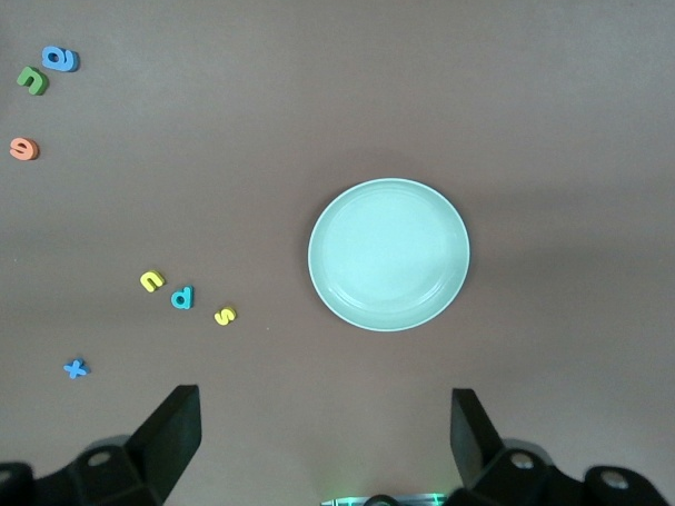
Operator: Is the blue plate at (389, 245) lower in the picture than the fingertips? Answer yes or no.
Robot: No.
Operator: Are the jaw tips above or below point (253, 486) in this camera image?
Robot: In the camera image, the jaw tips are above point (253, 486).
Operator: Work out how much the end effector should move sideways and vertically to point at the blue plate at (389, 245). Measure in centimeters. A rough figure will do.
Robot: 5 cm to the right and 1 cm up in the gripper frame.
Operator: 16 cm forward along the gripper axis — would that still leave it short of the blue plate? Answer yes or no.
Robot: Yes
